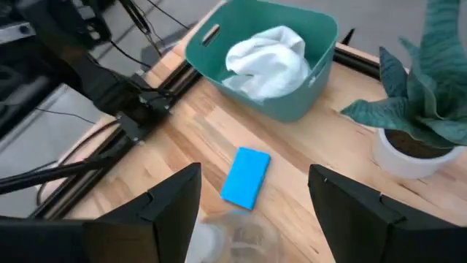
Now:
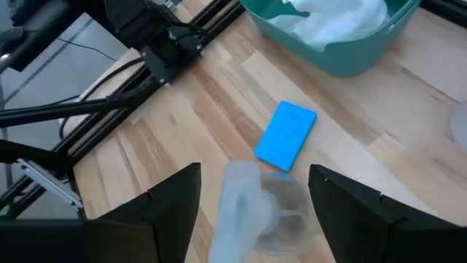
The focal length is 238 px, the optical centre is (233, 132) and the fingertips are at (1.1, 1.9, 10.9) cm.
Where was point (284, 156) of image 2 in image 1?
[246, 195]
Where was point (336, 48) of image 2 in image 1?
[271, 102]
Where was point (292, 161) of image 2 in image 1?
[253, 199]
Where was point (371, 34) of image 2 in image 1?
[297, 88]
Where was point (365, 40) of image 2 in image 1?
[294, 93]
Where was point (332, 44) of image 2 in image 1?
[267, 100]
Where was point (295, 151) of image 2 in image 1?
[255, 189]
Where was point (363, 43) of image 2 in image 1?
[291, 96]
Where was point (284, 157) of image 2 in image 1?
[246, 196]
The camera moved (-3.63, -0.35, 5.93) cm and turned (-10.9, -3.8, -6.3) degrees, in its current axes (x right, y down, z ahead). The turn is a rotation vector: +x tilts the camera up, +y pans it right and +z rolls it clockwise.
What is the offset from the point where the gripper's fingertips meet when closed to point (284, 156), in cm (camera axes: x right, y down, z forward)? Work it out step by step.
In image 1: (246, 195)
Lens distortion: small
With the camera's turn undone = (246, 195) rotated by (10.9, 3.8, 6.3) degrees = (257, 150)
Parallax in x = 257 − 284 = -27 px
Pixels from centre = 257 − 233 = 24 px
Depth = (focal length × move right − pixels from centre × move ahead) ÷ parallax = (238 × (-3.63) − 24 × 5.93) ÷ (-27) = (-863.94 − 142.32) ÷ (-27) = -1006.26 ÷ (-27) = 37.3 cm
Right of the camera = (x − centre x) × depth ÷ focal length = (284 − 233) × 37.3 ÷ 238 = 8.0 cm
Down from the camera = (y − centre y) × depth ÷ focal length = (156 − 132) × 37.3 ÷ 238 = 3.8 cm
Offset = (right, down, depth) − fingertips = (8.0, 3.8, 37.3) − (1.1, 1.9, 10.9) = (6.9, 1.9, 26.4) cm
Would the fingertips close on that exact spot? no
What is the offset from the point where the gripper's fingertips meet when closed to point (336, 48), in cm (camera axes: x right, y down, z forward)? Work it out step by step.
In image 1: (271, 102)
Lens distortion: small
With the camera's turn undone = (271, 102) rotated by (10.9, 3.8, 6.3) degrees = (295, 59)
Parallax in x = 295 − 336 = -41 px
Pixels from centre = 295 − 233 = 62 px
Depth = (focal length × move right − pixels from centre × move ahead) ÷ parallax = (238 × (-3.63) − 62 × 5.93) ÷ (-41) = (-863.94 − 367.66) ÷ (-41) = -1231.6 ÷ (-41) = 30.0 cm
Right of the camera ≈ 13.1 cm
Down from the camera ≈ -10.7 cm
Offset = (right, down, depth) − fingertips = (13.1, -10.7, 30.0) − (1.1, 1.9, 10.9) = (12.0, -12.6, 19.1) cm
Would the fingertips close on that exact spot? no
